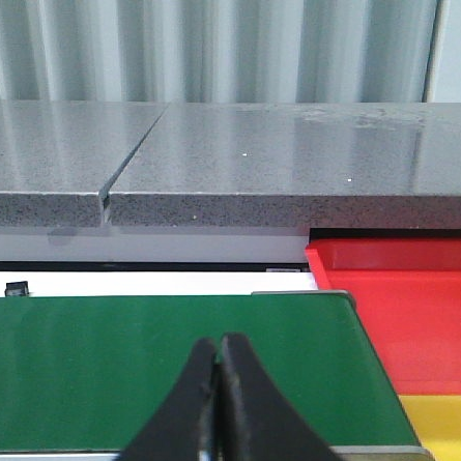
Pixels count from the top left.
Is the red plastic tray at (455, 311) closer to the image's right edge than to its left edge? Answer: Yes
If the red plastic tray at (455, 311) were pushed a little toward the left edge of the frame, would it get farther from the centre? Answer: No
